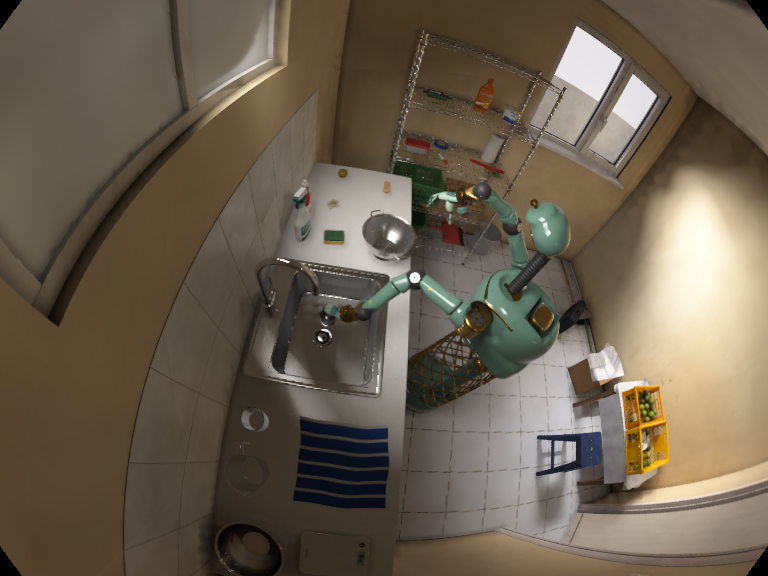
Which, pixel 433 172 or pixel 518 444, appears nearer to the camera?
pixel 518 444

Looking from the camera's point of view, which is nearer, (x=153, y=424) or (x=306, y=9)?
(x=153, y=424)

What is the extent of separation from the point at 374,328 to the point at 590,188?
2.53 m

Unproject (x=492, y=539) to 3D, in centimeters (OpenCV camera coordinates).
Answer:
(69.2, 160.5, 116.6)

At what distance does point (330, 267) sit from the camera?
119.0cm

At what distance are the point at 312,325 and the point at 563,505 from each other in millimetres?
2434

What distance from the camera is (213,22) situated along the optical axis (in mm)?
338

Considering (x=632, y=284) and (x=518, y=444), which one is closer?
(x=518, y=444)

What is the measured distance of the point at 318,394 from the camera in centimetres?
90.2

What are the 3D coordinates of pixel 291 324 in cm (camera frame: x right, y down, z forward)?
(-40.7, 16.1, 117.5)

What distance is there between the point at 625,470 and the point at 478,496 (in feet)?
3.69

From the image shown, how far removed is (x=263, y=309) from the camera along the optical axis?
1028 mm

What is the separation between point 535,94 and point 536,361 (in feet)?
7.19

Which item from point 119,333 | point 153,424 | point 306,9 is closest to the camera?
point 119,333

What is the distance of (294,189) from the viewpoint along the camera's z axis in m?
1.29

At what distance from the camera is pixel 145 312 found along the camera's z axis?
37.7cm

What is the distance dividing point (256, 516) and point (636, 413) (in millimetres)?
2316

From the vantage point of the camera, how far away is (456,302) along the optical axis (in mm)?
842

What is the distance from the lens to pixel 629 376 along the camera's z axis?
5.903 ft

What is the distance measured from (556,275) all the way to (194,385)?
3.35 m

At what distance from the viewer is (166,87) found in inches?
12.62

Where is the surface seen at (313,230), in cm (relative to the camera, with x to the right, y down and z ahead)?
(-33.8, -27.6, 129.1)

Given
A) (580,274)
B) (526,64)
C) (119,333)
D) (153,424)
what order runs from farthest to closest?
(580,274), (526,64), (153,424), (119,333)
